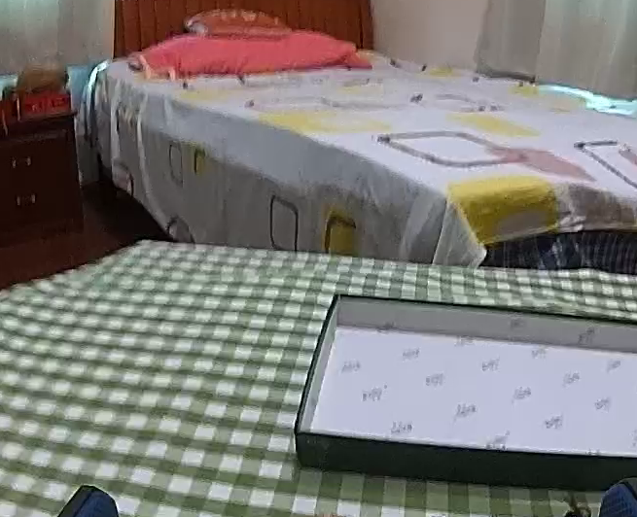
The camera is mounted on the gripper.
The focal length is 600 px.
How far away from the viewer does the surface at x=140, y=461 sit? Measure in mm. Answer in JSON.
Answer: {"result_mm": 395}
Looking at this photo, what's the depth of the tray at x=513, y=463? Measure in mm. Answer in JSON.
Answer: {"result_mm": 362}
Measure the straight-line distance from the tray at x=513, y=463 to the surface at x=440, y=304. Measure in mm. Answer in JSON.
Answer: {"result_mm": 213}
